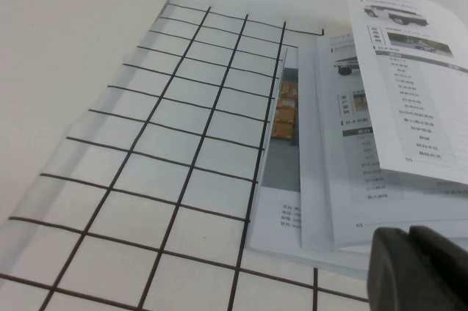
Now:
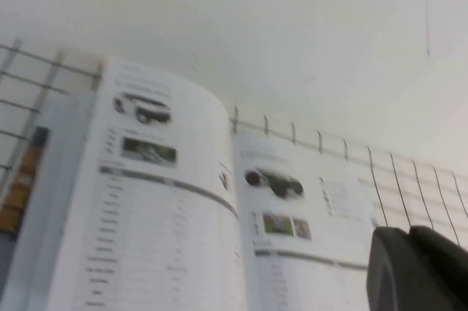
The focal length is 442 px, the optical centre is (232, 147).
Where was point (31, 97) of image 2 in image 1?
[273, 52]
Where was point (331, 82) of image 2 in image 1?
out of view
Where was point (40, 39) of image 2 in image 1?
[273, 7]
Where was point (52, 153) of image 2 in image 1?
[307, 83]
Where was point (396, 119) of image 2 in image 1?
out of view
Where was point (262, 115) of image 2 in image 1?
out of view
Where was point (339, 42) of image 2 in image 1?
out of view
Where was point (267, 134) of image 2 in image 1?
out of view
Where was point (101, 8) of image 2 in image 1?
out of view
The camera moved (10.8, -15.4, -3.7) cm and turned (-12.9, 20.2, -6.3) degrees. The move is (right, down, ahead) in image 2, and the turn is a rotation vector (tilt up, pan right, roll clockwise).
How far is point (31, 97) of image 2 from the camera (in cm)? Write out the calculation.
Same point in image 1: (273, 52)
Lens distortion: small
Without the rotation = (273, 52) rotated by (12.9, -20.2, 6.3) degrees = (129, -68)
Disparity in y = -68 - 97 = -165 px
Pixels from centre = -68 - 147 = -215 px
Depth = (focal length · move down - pixels from centre · move ahead) / disparity = (442 · (-15.4) - (-215) · (-3.7)) / (-165) = (-6806.8 - 795.5) / (-165) = -7602.3 / (-165) = 46.1 cm
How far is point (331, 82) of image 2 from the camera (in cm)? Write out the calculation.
Same point in image 1: out of view, so can't triangulate
Depth ≈ 57.9 cm
